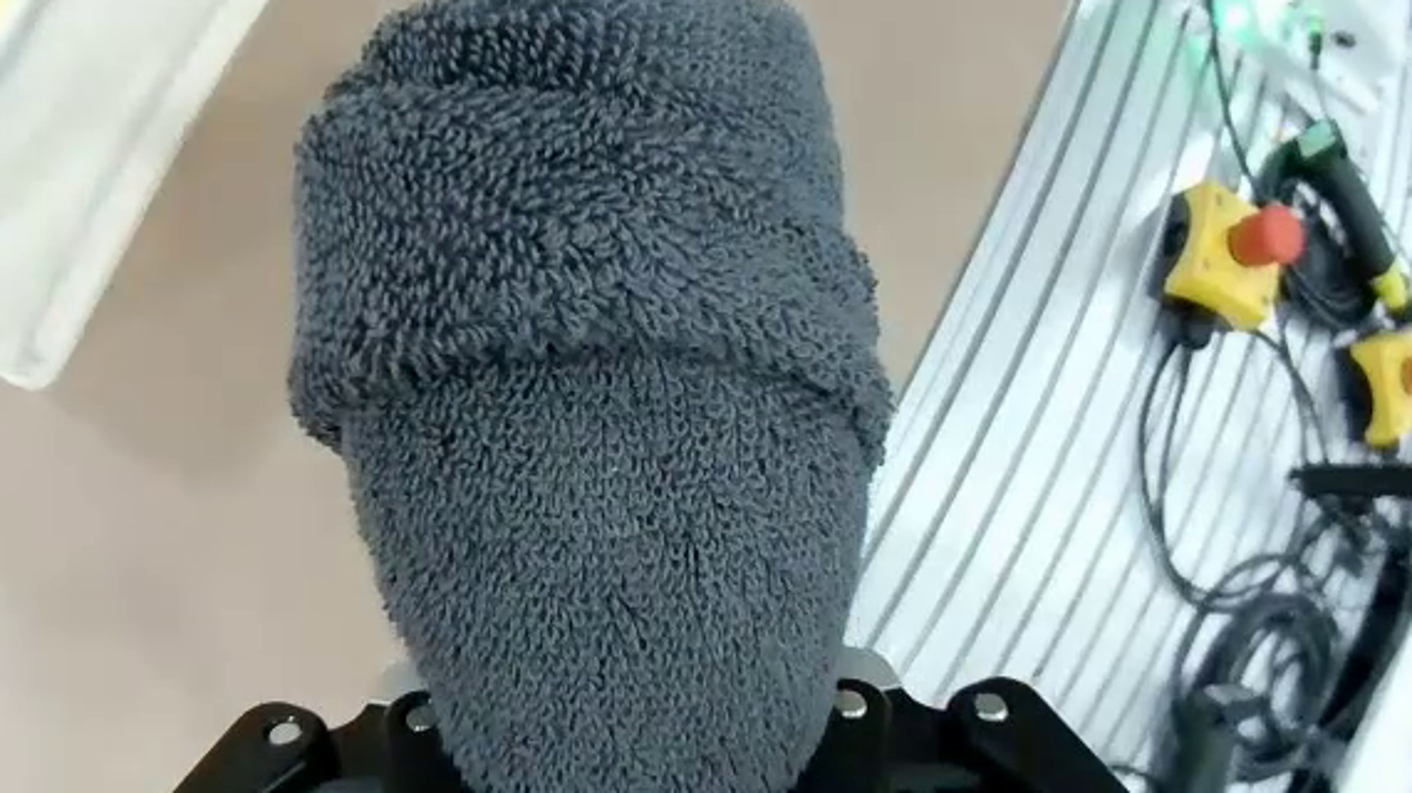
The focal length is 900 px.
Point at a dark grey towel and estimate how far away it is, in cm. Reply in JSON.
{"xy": [588, 375], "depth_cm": 8.4}
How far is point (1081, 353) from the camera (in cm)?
53.2
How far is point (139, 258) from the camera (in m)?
0.346
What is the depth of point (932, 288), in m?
0.374
